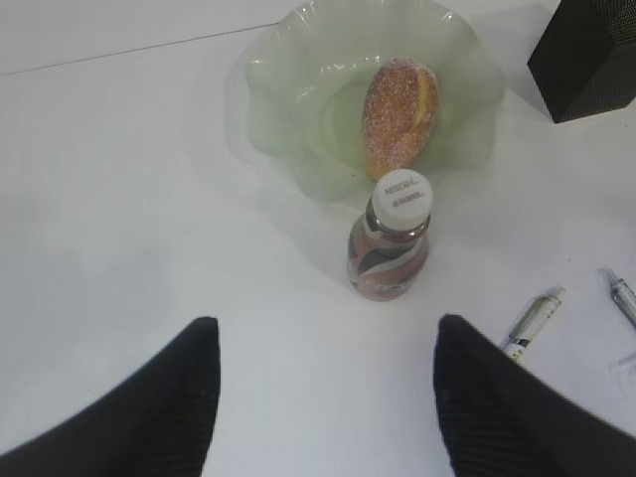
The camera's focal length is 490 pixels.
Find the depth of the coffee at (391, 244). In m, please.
About 0.289 m from the camera.
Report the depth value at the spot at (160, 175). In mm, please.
Looks like 451 mm.
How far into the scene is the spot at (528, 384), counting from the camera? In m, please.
0.086 m.
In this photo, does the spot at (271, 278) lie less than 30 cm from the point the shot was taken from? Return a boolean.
False
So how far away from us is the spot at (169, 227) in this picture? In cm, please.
Roughly 43.3 cm.
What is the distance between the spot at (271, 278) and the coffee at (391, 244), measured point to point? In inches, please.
Somewhere around 6.1 in.
